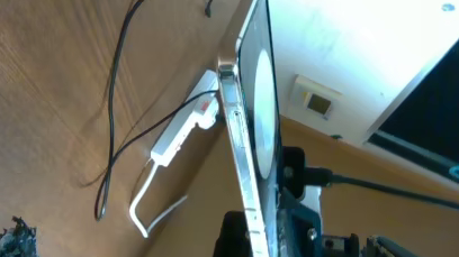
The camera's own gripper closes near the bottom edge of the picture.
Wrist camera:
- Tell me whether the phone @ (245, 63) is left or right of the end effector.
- right
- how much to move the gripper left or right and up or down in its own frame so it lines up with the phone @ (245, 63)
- right: 0.6 inches; up: 1.4 inches
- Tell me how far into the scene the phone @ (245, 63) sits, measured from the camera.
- approximately 4.9 inches
